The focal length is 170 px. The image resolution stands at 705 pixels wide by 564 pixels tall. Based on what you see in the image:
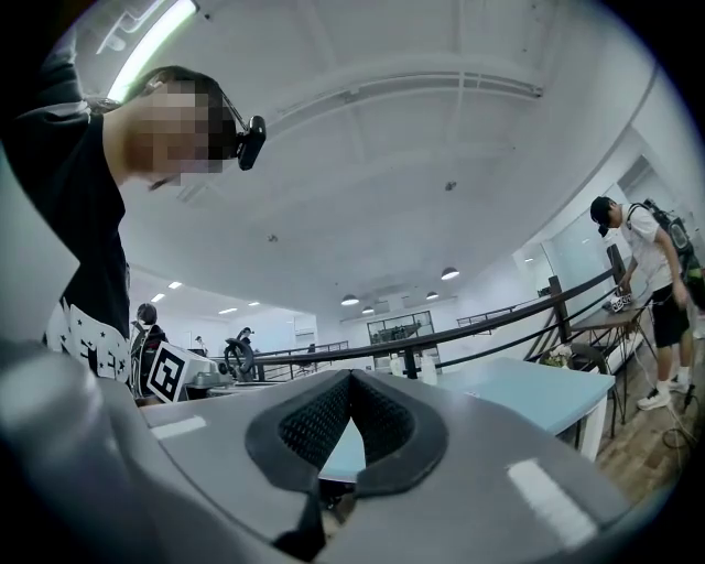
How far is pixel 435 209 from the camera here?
141.59 inches

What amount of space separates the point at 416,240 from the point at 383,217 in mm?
1633

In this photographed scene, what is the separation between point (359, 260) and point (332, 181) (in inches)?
118.89

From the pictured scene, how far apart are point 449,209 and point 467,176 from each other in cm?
99.8

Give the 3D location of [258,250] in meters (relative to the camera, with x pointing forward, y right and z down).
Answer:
(3.685, -2.259, -0.853)

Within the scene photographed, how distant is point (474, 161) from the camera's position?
7.557 ft

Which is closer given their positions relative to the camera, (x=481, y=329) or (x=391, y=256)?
(x=481, y=329)

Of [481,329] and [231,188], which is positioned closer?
[481,329]

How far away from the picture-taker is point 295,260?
462.0 cm

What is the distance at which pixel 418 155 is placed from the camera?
2.277m

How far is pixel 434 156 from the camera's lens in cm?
228.7

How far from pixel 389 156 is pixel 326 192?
1.253 meters

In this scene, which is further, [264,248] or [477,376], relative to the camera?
[264,248]

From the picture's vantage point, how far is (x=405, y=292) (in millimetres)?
7105

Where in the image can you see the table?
(528,391)

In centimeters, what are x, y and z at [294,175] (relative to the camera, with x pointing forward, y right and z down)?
(235.3, -92.9, -179.9)

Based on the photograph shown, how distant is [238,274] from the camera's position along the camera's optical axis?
10.641ft

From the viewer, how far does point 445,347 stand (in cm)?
709.8
